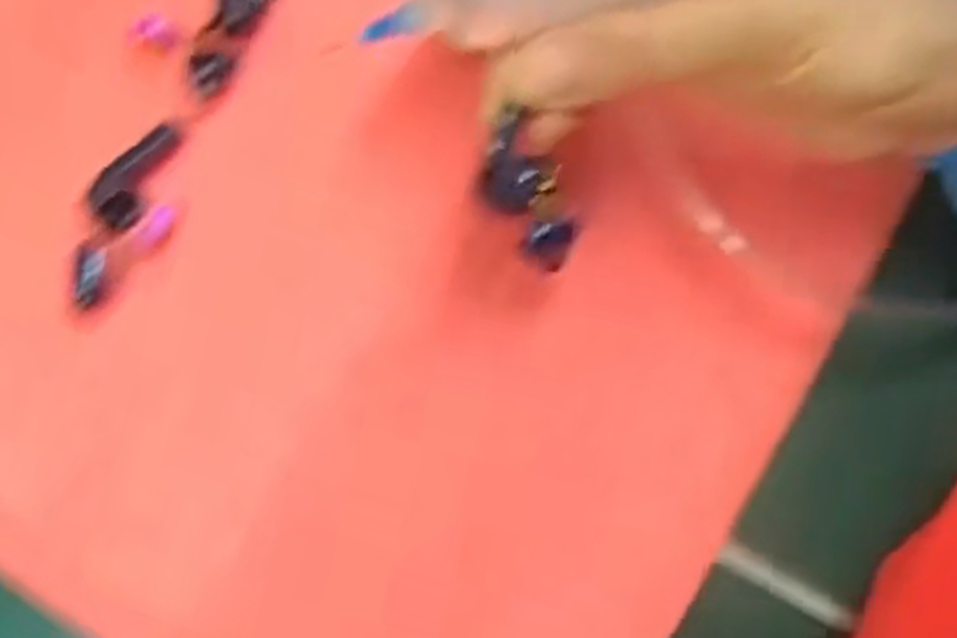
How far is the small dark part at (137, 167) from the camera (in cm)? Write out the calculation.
Edges: (170, 120), (107, 230)
Physical size ~ 3.3 cm
Size in the image = sqrt((170 - 107)**2 + (230 - 120)**2) = 127 px
Focal length ~ 1140 px
Depth = focal length * physical size / size in the image = 1140 * 3.3 / 127 = 29.6 cm
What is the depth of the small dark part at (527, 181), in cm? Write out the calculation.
Edges: (490, 135), (565, 262)
Physical size ~ 3.4 cm
Size in the image = sqrt((565 - 490)**2 + (262 - 135)**2) = 147 px
Depth = focal length * physical size / size in the image = 1140 * 3.4 / 147 = 26.4 cm
